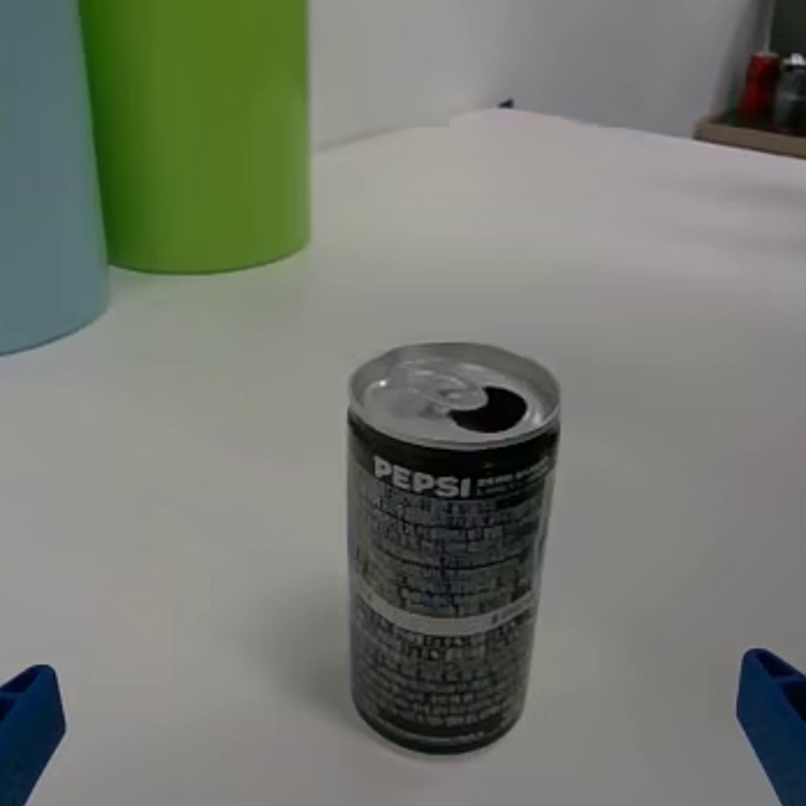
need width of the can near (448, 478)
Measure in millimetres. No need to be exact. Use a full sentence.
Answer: For the can near (448, 478), the width is 49 millimetres.
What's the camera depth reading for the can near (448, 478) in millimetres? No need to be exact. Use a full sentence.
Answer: The estimated depth of the can near (448, 478) from the camera is 206 millimetres.
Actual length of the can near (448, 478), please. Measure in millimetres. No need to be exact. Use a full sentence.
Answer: In real life, the can near (448, 478) is about 111 millimetres long.
